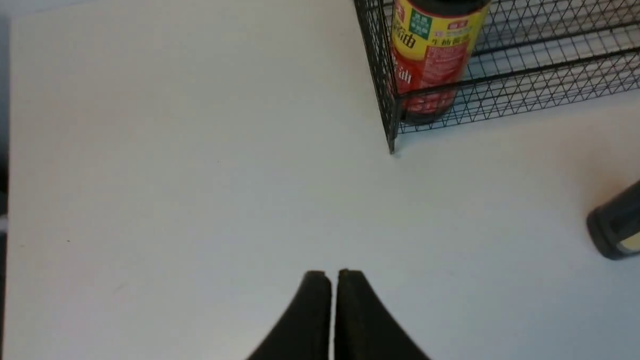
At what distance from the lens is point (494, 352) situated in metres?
0.410

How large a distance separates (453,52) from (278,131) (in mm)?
226

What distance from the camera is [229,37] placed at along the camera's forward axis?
0.567m

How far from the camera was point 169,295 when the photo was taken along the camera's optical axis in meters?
0.457

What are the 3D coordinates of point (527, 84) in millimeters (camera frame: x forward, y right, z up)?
(504, 218, 101)

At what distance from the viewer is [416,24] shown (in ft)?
1.046

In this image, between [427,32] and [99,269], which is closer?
[427,32]

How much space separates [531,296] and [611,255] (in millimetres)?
79

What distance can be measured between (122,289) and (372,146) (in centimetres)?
28.4

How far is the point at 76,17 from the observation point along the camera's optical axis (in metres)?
0.598

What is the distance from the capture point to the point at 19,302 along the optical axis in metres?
0.467

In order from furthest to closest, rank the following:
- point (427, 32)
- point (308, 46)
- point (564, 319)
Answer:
point (308, 46)
point (564, 319)
point (427, 32)

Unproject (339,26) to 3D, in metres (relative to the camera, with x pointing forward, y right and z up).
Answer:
(0.558, 0.022, 0.178)

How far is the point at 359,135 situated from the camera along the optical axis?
19.82 inches

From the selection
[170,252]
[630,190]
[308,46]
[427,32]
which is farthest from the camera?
[308,46]

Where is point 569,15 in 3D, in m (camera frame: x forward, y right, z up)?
(0.528, 0.275, 0.181)

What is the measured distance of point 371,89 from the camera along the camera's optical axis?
523 millimetres

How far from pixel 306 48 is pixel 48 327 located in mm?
389

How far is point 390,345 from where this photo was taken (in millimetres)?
80

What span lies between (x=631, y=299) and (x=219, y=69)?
47.2 cm

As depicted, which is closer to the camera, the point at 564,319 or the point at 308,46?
the point at 564,319

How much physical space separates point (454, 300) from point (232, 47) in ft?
1.211

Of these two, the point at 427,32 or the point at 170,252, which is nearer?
the point at 427,32
